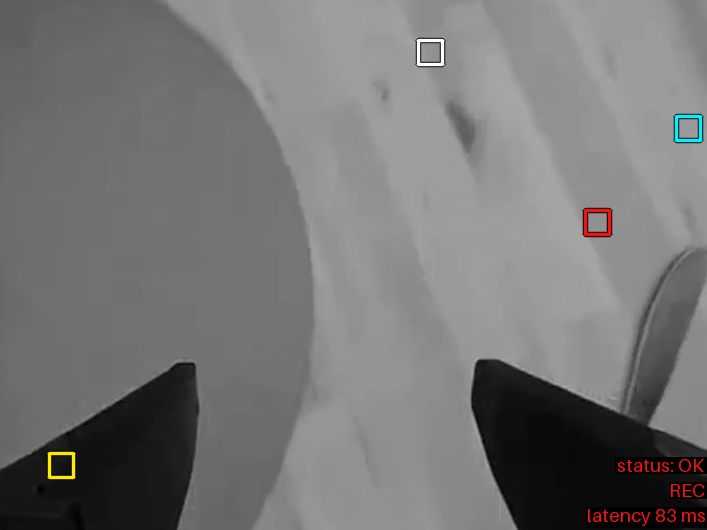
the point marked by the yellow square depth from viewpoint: 6 cm.
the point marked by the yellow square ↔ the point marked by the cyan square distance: 36 cm.
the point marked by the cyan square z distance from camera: 33 cm.
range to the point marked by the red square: 30 cm.
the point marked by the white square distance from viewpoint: 31 cm.
